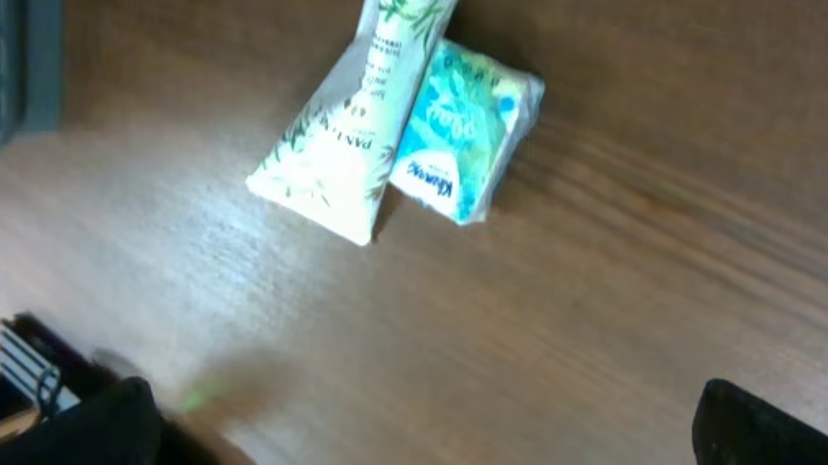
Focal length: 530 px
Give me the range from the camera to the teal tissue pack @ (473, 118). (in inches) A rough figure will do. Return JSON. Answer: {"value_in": 9}
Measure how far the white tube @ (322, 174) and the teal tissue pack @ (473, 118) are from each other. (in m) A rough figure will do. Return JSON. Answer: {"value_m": 0.09}
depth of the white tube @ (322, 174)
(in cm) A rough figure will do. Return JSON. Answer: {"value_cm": 28}
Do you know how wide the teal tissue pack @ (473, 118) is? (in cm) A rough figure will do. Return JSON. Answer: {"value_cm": 5}
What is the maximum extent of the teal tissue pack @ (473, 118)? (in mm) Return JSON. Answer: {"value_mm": 73}
